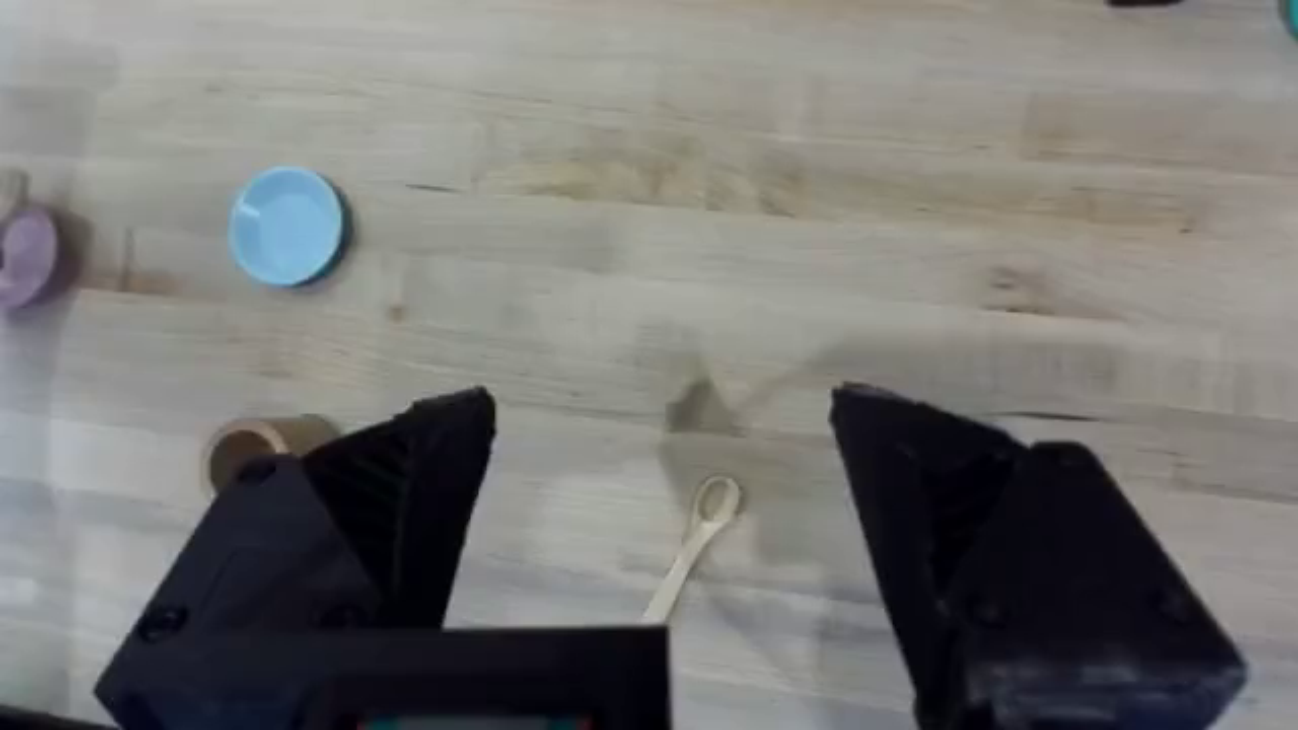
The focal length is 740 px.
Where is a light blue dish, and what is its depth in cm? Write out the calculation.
Position in the image: (286, 213)
Edge pixels: (286, 167), (286, 284)
Apparent size = 284 - 167 = 117 px
True size ≈ 7.8 cm
Distance from the camera = focal length * true size / apparent size = 740 * 7.8 / 117 = 49.3 cm
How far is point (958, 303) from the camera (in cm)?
43.9
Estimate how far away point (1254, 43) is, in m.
0.427
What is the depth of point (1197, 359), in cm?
42.1
